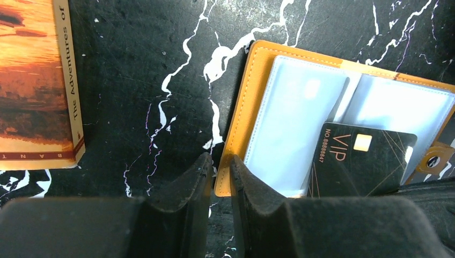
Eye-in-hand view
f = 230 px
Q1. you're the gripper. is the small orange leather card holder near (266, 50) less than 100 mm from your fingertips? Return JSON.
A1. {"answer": true}

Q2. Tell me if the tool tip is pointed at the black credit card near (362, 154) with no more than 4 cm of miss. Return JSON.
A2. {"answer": false}

